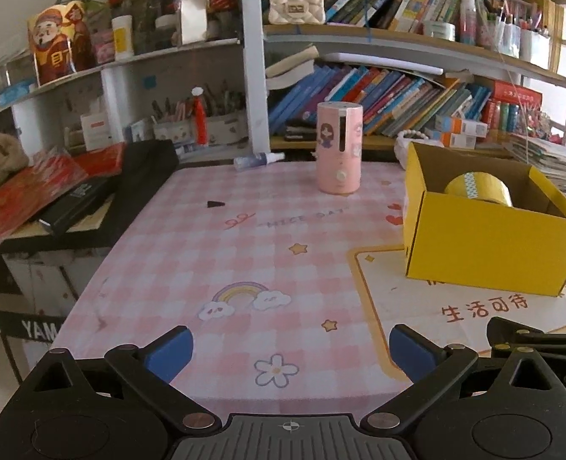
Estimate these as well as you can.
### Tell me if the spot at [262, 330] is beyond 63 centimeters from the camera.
No

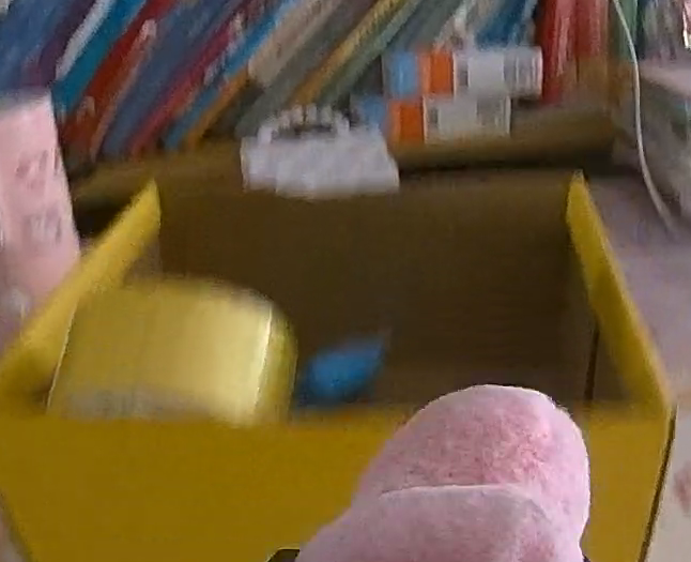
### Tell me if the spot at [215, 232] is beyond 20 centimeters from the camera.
Yes

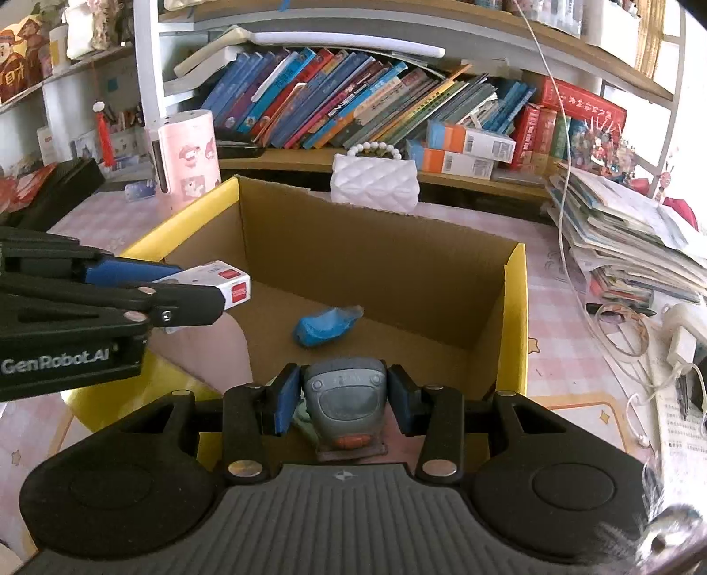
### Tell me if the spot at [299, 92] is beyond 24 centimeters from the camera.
Yes

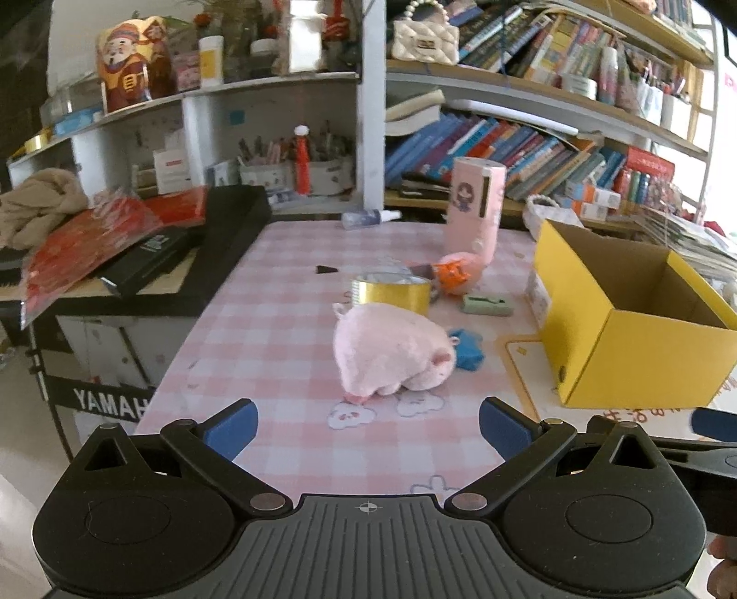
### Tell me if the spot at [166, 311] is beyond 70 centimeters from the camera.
No

